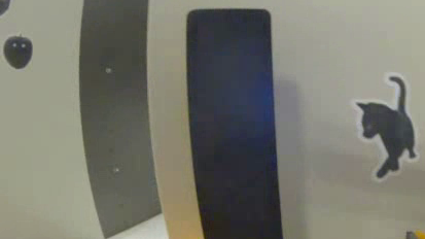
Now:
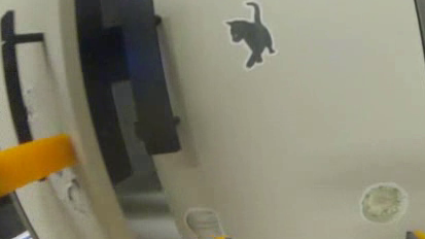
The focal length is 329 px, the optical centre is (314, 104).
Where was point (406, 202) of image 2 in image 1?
out of view
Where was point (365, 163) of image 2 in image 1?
out of view
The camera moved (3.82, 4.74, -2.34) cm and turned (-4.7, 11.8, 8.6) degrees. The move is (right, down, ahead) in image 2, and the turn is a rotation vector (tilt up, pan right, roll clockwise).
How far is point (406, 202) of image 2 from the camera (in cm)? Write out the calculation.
Match in image 1: out of view, so can't triangulate
Estimated depth ≈ 27.1 cm
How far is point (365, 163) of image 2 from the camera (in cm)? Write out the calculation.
Match in image 1: out of view, so can't triangulate
Estimated depth ≈ 26.6 cm
